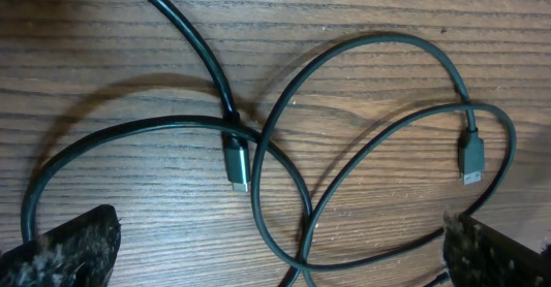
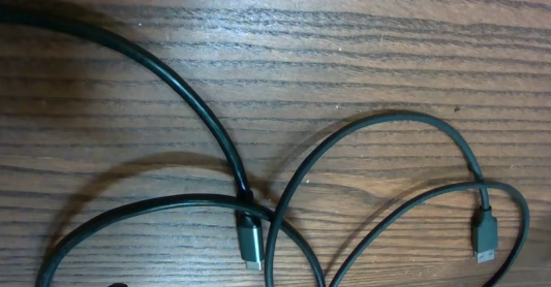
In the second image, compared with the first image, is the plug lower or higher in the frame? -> lower
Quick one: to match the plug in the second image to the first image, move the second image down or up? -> up
